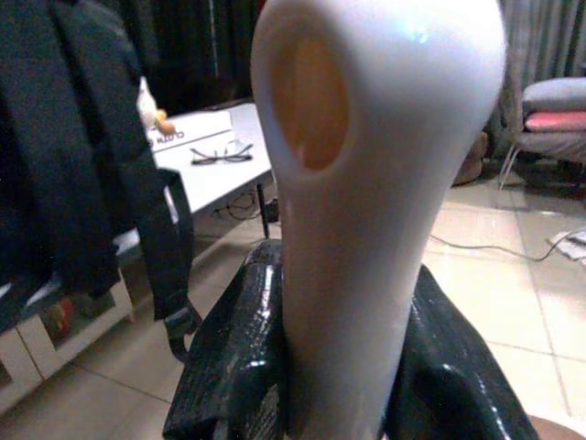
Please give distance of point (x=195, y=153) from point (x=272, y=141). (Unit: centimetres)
75.3
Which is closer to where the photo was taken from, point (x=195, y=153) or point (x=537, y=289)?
point (x=195, y=153)
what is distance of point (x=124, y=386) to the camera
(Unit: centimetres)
93.6
